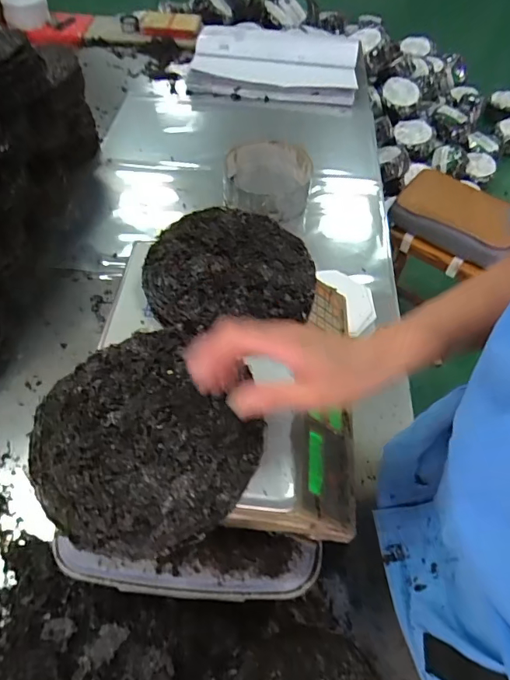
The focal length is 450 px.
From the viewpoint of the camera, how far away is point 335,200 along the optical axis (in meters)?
1.11

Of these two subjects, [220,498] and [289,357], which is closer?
[289,357]

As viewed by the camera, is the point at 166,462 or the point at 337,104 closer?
the point at 166,462

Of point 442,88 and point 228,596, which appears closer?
point 228,596

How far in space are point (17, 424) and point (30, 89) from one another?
0.65 meters

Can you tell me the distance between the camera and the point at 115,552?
364 millimetres

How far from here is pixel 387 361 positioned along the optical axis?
1.152 ft

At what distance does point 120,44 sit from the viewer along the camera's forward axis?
4.738 ft

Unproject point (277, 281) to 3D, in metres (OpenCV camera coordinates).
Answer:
(0.027, -0.070, 0.535)

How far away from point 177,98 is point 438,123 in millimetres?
1410

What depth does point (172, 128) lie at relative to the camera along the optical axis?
123.2 cm

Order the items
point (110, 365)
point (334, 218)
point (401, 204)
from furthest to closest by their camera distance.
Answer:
point (401, 204), point (334, 218), point (110, 365)

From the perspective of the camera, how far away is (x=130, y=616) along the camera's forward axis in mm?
567

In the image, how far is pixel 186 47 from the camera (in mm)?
1455

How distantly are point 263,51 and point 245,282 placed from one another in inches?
48.68

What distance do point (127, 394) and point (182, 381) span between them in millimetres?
52

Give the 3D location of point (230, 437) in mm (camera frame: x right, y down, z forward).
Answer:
(-23, 88, 411)

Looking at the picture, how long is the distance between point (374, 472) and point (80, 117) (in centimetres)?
101.2

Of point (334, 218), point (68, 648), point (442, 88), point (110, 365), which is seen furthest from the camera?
point (442, 88)

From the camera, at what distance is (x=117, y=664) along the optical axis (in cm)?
53.8

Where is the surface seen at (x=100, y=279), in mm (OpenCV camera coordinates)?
(-317, -125, 906)

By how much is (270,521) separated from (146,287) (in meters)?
0.28

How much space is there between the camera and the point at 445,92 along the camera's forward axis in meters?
2.28
